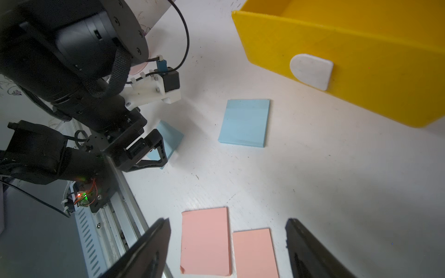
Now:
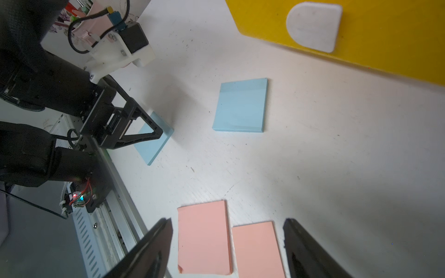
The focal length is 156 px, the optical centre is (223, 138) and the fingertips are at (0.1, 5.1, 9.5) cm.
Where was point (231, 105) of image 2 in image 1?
[236, 120]
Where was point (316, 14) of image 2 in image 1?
[314, 63]
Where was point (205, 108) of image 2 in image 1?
[211, 121]
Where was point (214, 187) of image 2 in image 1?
[217, 194]
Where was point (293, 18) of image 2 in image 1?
[295, 62]
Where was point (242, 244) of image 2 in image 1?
[241, 248]
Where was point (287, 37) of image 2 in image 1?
[290, 73]
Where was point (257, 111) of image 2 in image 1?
[259, 128]
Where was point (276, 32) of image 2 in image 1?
[280, 67]
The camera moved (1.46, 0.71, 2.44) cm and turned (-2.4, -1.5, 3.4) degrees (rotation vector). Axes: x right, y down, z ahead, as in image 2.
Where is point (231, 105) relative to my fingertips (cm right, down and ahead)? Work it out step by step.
Same point in image 1: (236, 120)
Lens distortion: small
Without the rotation = (236, 120) rotated by (2.4, 1.5, -3.4) degrees = (239, 112)
Parallax in x = 239 − 231 = 8 px, too small to triangulate
Depth by eye ≈ 24.5 cm
Right of the camera ≈ 1.2 cm
Down from the camera ≈ -4.8 cm
From the fingertips = (right, down, depth) − fingertips = (1.2, -4.8, 24.5) − (0.1, 5.1, 9.5) = (1.1, -9.9, 15.0) cm
Between the fingers? no
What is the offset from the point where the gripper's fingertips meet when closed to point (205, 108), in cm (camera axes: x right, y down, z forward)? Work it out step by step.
Same point in image 1: (211, 121)
Lens distortion: small
Without the rotation = (211, 121) rotated by (2.4, 1.5, -3.4) degrees = (214, 115)
Parallax in x = 214 − 205 = 9 px, too small to triangulate
Depth by eye ≈ 27.1 cm
Right of the camera ≈ -3.1 cm
Down from the camera ≈ -4.9 cm
From the fingertips = (right, down, depth) − fingertips = (-3.1, -4.9, 27.1) − (0.1, 5.1, 9.5) = (-3.2, -10.0, 17.6) cm
Between the fingers? no
